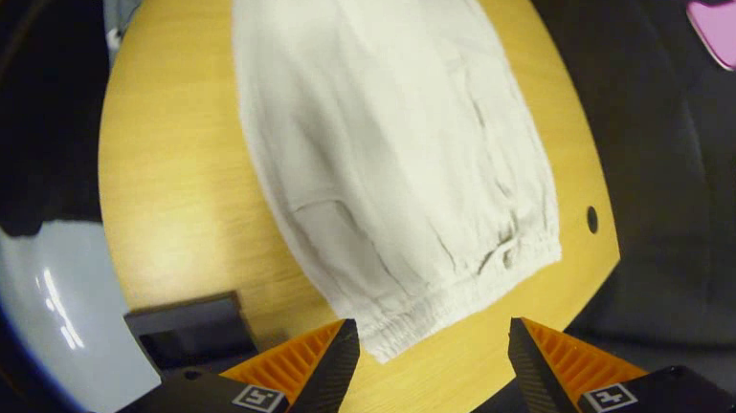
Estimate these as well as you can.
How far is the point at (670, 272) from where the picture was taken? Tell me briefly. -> About 37.0 centimeters from the camera.
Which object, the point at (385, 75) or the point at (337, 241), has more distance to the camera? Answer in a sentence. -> I'd go with the point at (385, 75).
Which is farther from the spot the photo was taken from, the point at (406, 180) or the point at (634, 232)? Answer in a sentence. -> I think the point at (634, 232).
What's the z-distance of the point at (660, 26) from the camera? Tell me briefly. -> About 25.7 centimeters from the camera.
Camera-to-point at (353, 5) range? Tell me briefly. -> About 23.2 centimeters.
